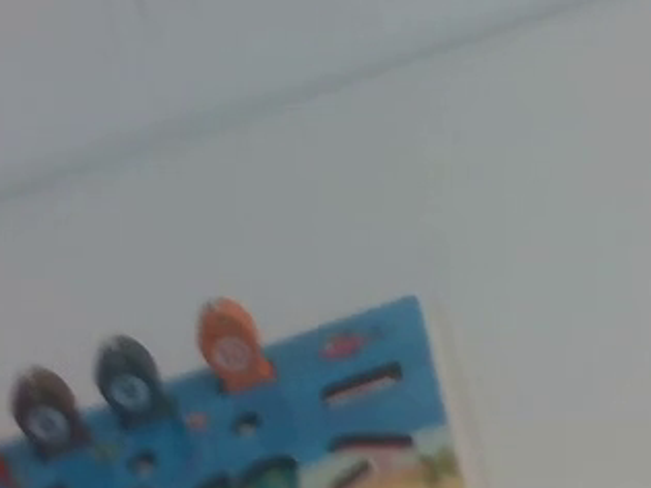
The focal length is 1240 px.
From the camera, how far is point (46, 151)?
838 mm

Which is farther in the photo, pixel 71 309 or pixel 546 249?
pixel 71 309

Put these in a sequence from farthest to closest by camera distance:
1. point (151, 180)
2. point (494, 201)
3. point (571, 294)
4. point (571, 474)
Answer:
point (151, 180), point (494, 201), point (571, 294), point (571, 474)

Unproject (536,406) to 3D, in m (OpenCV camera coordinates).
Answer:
(0.075, 0.058, 0.444)

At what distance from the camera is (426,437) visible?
17.61 inches

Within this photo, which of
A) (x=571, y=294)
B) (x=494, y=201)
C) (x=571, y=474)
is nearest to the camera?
(x=571, y=474)

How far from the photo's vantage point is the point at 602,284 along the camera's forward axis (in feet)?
1.63

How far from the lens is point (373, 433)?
1.515ft

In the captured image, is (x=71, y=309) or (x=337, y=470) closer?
(x=337, y=470)

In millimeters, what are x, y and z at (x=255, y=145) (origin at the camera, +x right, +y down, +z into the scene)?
(-44, -61, 778)

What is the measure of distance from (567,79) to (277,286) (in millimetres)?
209

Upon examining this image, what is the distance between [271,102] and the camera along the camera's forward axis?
81.8cm

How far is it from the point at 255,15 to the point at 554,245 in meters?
0.33

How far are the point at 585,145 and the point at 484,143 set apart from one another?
6.4cm

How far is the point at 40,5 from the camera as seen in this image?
0.79 meters

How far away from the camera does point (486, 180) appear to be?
2.017 ft

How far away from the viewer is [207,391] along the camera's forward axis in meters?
0.53

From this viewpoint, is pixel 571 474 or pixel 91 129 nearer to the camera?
pixel 571 474

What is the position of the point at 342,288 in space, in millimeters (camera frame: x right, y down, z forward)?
(8, 21, 574)

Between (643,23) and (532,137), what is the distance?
0.424 ft

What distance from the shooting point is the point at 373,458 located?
450 millimetres

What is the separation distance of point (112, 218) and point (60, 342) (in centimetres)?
14.0

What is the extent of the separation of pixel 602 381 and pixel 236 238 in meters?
0.27
